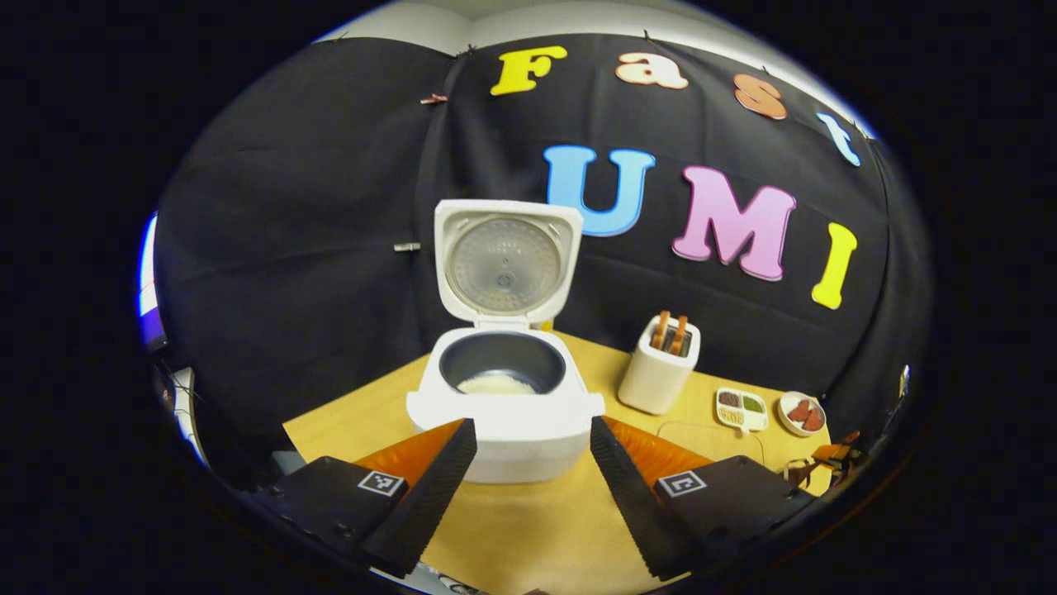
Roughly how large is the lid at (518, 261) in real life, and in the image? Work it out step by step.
Physical span ≈ 23.6 cm
Edge pixels: (436, 261), (575, 261)
Span in pixels = 575 - 436 = 139 px
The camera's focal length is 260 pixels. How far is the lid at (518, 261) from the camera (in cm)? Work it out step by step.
Distance = focal length * physical span / span in pixels = 260 * 23.6 / 139 = 44.1 cm
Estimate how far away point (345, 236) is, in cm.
67.7
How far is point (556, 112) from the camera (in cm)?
61.5
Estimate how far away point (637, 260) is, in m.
0.69
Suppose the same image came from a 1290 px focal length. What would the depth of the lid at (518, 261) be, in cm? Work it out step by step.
Distance = focal length * physical span / span in pixels = 1290 * 23.6 / 139 = 219.0 cm
